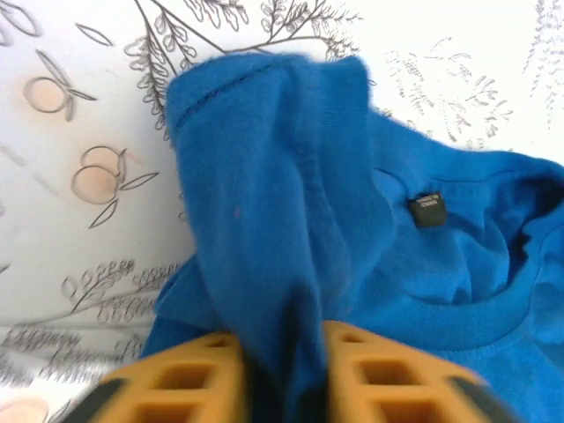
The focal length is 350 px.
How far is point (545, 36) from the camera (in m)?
0.182
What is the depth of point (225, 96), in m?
0.081
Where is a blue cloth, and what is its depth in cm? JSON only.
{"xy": [300, 180], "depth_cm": 8.7}
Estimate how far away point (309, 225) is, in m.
0.088
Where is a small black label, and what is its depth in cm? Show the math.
Location: (427, 209)
Opposite edges: (423, 196), (433, 225)
Span in the image = sqrt((433 - 423)**2 + (225 - 196)**2) = 31 px
Real span ~ 1.3 cm
Distance = focal length * real span / span in the image = 350 * 1.3 / 31 = 14.7 cm
